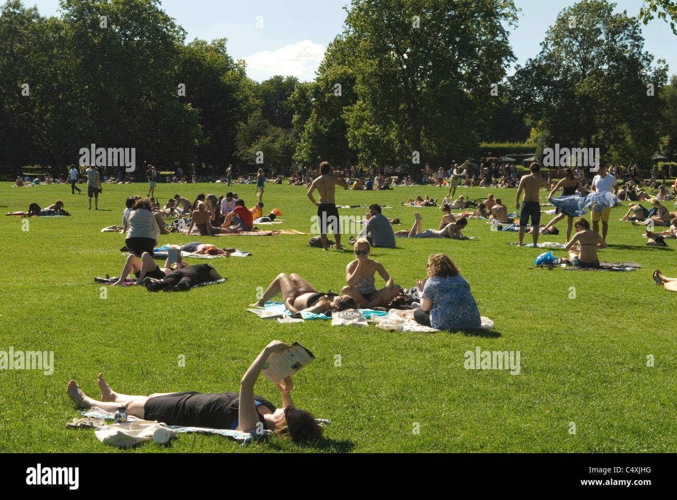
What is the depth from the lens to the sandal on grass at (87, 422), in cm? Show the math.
Edge pixels: (66, 423), (104, 422)
Actual size across the line of sight ≈ 32.0 cm
Size in pixels = √((104 − 66)² + (423 − 422)²) = 38 px
Focal length ≈ 790 px
Depth = focal length × actual size ÷ size in pixels = 790 × 32.0 ÷ 38 = 665.3 cm
